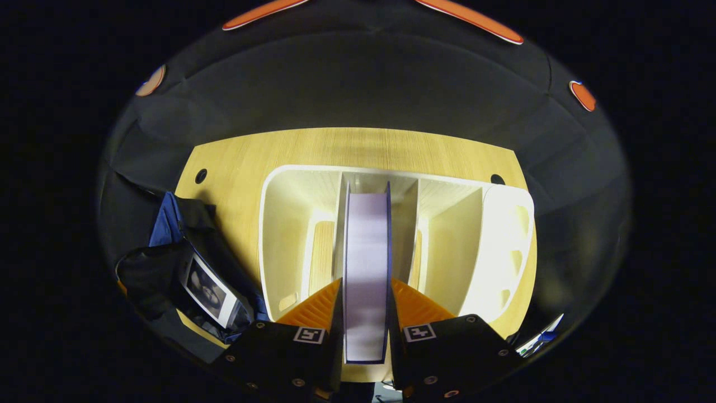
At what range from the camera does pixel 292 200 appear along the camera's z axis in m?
0.250

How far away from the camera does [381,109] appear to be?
1.052ft

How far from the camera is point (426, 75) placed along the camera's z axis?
19.3 centimetres

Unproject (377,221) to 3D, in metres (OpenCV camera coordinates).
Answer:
(0.014, 0.014, 0.140)

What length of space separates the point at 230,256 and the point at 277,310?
188mm

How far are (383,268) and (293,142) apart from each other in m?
0.402

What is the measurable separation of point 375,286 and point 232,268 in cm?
32.3

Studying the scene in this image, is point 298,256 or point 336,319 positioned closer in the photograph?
point 336,319

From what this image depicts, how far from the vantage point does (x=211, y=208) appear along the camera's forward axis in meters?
0.348

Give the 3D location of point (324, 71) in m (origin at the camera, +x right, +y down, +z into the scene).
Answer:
(-0.055, -0.239, 0.204)

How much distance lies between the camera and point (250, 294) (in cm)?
27.0

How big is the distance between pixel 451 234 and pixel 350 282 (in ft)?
0.620

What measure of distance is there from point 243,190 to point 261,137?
177 millimetres

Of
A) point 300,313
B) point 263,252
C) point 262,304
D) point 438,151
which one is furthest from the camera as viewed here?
point 438,151

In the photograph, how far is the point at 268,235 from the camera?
19.9 cm

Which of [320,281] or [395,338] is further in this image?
[320,281]

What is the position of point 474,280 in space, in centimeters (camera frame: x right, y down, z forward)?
(13.5, 9.9, 16.2)

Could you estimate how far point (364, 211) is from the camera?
142mm

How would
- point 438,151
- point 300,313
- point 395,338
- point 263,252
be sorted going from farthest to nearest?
point 438,151 > point 263,252 > point 300,313 > point 395,338

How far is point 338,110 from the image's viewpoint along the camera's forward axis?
1.083 ft

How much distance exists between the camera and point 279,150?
397 millimetres

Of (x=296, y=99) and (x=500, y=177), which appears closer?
(x=296, y=99)

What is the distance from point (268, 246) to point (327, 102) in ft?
1.016
